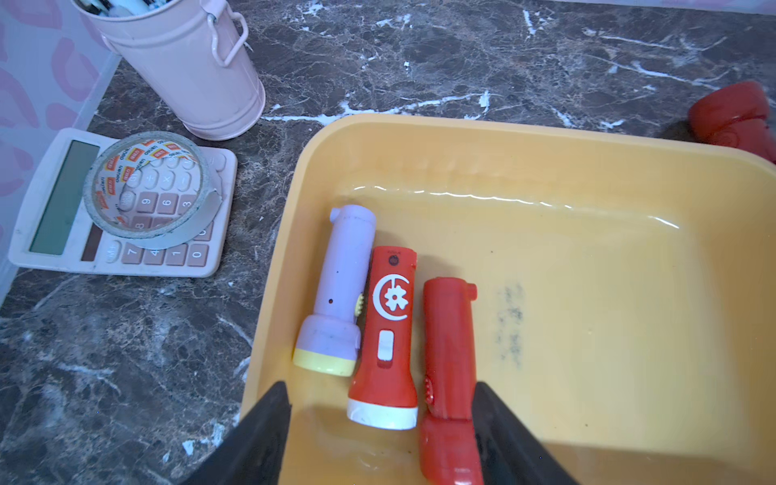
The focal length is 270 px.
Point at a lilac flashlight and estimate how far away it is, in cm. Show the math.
Pixel: (330, 334)
Edge pixels: (321, 371), (359, 206)
Size in pixels = sqrt((359 - 321)^2 + (371 - 206)^2) = 169 px
True size ≈ 11.8 cm
Depth = focal length * true size / size in pixels = 270 * 11.8 / 169 = 18.9 cm
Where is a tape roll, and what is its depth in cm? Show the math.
Pixel: (136, 154)
Edge pixels: (130, 241), (178, 135)
Size in pixels = sqrt((178 - 130)^2 + (241 - 135)^2) = 116 px
True size ≈ 9.2 cm
Depth = focal length * true size / size in pixels = 270 * 9.2 / 116 = 21.4 cm
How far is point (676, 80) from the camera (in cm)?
30.3
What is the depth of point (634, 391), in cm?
21.0
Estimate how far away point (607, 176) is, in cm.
22.0
